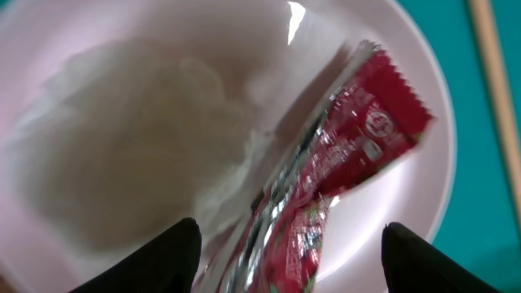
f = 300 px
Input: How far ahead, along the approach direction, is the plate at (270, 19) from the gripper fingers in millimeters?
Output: 50mm
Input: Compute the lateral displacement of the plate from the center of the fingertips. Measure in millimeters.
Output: 8mm left
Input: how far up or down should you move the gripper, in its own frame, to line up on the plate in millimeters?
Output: 60mm up
